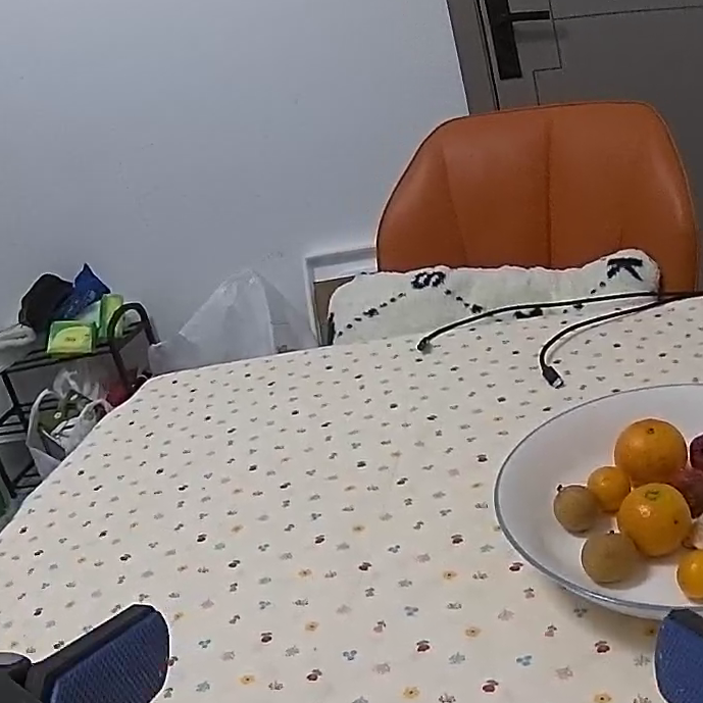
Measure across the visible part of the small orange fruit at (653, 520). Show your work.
Physical size ≈ 3.4 cm
Endpoints: (634, 541), (680, 493)
Size in pixels = sqrt((680 - 634)^2 + (541 - 493)^2) = 66 px
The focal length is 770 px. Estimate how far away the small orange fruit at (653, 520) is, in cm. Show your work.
Distance = focal length * physical size / size in pixels = 770 * 3.4 / 66 = 39.7 cm
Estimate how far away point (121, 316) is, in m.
1.984
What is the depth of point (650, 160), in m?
0.925
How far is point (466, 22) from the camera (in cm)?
164.3
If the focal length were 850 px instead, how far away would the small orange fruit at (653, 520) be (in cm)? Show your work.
Distance = focal length * physical size / size in pixels = 850 * 3.4 / 66 = 43.8 cm
